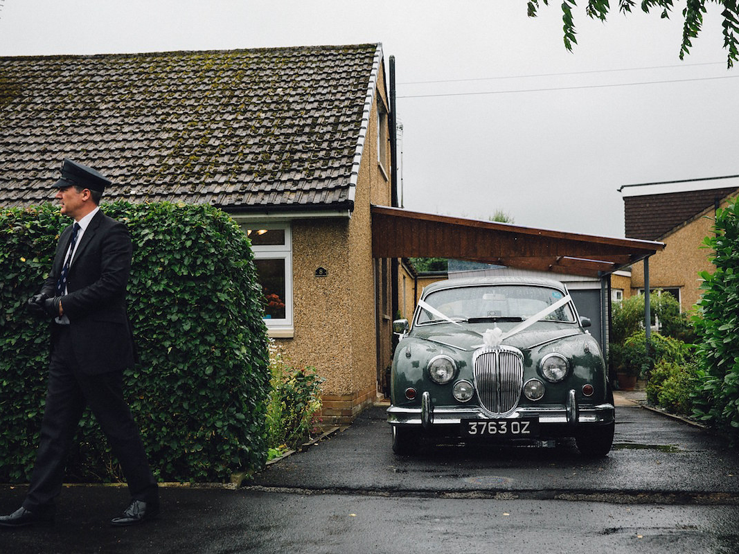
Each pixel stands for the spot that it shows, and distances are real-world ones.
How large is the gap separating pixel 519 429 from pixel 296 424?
108 inches

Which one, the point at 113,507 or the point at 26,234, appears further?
the point at 26,234

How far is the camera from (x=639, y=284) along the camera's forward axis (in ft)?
97.1

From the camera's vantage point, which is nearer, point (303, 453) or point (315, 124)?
point (303, 453)

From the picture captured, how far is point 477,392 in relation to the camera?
683 cm

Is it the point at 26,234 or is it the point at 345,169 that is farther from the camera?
the point at 345,169

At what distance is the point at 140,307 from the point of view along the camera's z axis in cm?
582

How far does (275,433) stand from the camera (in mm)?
7879

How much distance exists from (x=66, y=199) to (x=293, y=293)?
21.5 ft

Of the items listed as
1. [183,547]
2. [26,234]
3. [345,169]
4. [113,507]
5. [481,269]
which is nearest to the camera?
[183,547]

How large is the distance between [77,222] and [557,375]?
164 inches

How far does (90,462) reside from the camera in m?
6.00

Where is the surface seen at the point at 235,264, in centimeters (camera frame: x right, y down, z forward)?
(-104, -10, 598)

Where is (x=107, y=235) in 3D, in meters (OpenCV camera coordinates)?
(-1.59, -0.25, 4.67)

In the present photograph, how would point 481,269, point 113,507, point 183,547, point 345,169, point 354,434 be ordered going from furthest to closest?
point 481,269
point 345,169
point 354,434
point 113,507
point 183,547

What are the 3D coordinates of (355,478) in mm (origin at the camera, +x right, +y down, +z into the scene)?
(-110, 1593, 6128)

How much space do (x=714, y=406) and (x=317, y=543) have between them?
19.5ft

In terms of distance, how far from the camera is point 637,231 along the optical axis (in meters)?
34.4

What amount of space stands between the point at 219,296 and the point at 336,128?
708 centimetres

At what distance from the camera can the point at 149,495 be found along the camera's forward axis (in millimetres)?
4593

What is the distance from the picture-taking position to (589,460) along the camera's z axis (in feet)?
22.7

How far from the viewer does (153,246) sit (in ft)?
19.2

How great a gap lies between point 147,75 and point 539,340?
1107 cm
